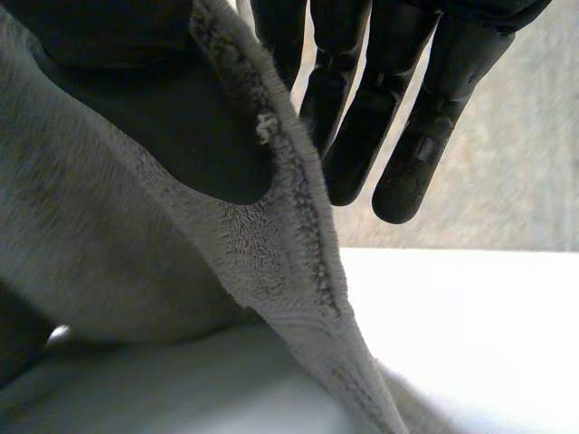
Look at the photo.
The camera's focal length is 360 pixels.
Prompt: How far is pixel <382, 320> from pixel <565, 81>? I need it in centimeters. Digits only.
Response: 41.6

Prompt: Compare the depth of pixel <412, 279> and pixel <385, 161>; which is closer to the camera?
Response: pixel <412, 279>

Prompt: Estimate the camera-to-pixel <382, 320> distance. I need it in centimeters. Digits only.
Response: 27.9

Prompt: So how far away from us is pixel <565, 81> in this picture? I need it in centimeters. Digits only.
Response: 45.1

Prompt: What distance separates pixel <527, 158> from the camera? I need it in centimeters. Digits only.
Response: 48.6

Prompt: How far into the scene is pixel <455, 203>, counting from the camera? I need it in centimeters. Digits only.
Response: 55.5

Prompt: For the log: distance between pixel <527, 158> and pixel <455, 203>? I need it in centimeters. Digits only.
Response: 11.4

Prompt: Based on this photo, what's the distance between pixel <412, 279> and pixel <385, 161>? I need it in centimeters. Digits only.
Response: 28.7

